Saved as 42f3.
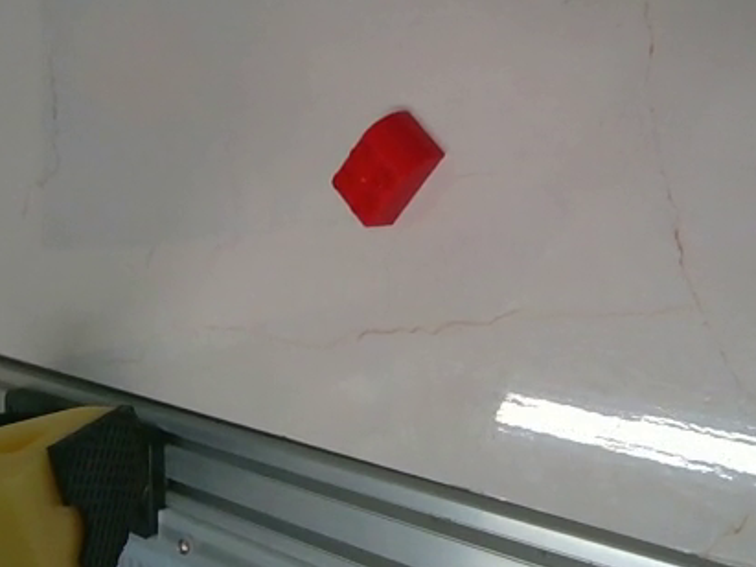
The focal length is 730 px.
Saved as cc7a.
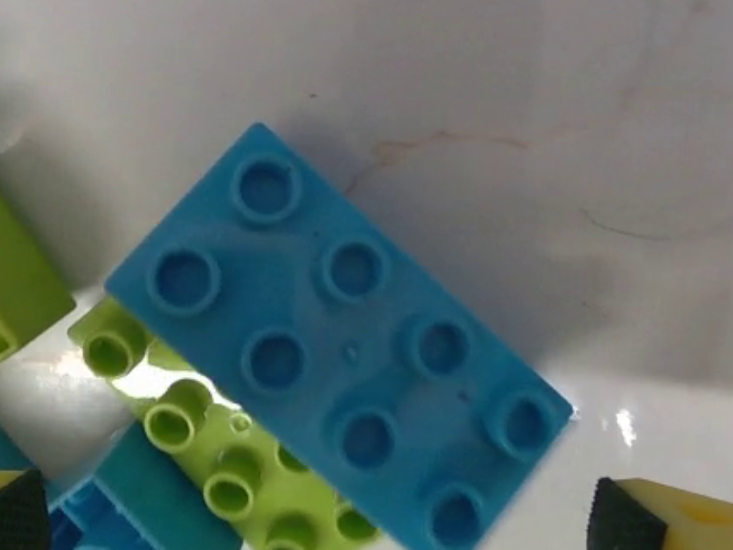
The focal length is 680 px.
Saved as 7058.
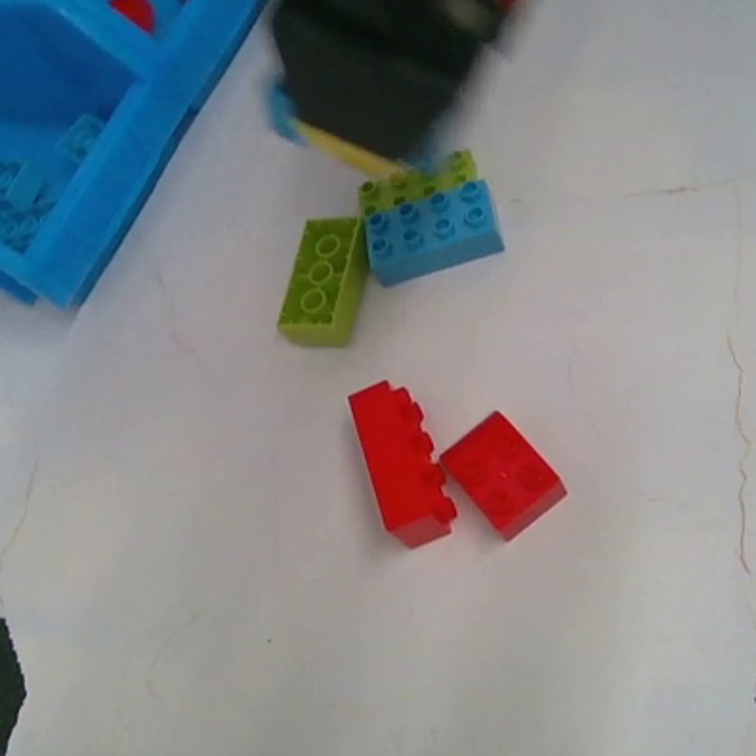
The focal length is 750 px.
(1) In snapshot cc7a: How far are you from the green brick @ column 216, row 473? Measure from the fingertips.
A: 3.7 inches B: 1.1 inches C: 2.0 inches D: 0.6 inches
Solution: B
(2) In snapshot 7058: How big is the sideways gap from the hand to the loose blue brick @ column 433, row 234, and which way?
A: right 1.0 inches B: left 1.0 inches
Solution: A
